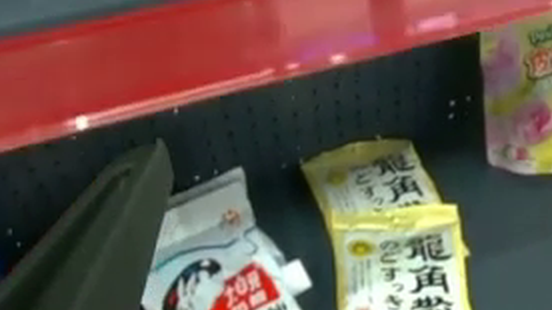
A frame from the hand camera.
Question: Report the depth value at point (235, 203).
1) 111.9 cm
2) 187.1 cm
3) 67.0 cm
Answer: 3) 67.0 cm

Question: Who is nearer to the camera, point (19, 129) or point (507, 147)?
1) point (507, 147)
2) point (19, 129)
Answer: 2) point (19, 129)

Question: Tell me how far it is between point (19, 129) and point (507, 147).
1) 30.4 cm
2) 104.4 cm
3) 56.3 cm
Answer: 3) 56.3 cm

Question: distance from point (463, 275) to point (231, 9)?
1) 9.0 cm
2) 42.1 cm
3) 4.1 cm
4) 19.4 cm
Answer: 2) 42.1 cm

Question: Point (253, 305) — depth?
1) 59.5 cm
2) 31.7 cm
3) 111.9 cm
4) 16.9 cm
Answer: 1) 59.5 cm

